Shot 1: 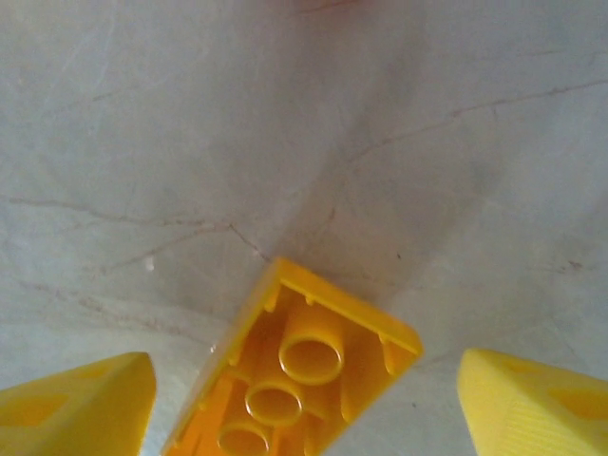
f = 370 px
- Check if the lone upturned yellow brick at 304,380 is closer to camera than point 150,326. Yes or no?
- Yes.
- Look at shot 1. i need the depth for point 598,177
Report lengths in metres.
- About 0.074 m from the camera.
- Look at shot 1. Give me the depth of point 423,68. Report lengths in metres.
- I'd estimate 0.069 m.
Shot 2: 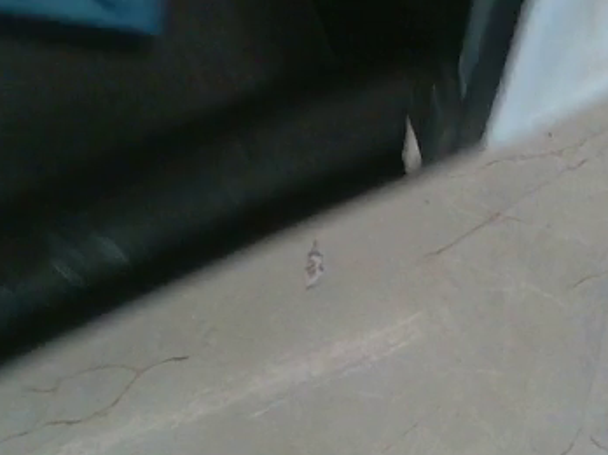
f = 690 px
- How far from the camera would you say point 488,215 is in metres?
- The depth is 0.190 m.
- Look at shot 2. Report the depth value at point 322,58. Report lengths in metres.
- Around 0.165 m.
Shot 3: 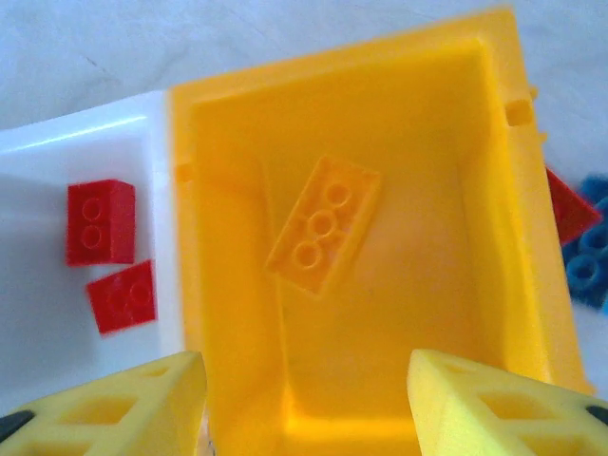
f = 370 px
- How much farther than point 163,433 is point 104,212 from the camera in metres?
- Around 0.155 m, I think.
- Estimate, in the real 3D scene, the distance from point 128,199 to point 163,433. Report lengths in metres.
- Best guess: 0.195 m.
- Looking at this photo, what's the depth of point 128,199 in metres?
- 0.234 m, roughly.
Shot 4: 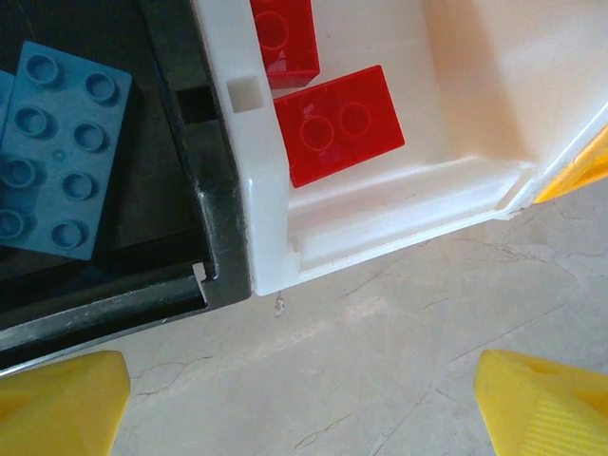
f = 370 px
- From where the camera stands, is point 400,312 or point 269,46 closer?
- Point 269,46 is closer to the camera.
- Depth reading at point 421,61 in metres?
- 0.195 m.
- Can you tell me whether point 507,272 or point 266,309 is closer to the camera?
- Point 266,309, it seems.
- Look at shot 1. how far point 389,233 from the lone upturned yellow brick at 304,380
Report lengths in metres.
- It comes to 0.037 m.
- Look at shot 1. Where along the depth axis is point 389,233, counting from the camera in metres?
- Roughly 0.084 m from the viewpoint.
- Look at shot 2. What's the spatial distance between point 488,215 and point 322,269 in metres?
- That's roughly 0.051 m.
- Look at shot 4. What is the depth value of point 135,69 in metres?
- The depth is 0.147 m.
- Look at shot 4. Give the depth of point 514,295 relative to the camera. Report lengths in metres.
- Looks like 0.230 m.
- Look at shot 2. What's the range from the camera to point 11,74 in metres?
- I'd estimate 0.141 m.
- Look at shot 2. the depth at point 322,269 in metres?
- That's 0.173 m.
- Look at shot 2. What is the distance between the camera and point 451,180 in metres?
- About 0.184 m from the camera.
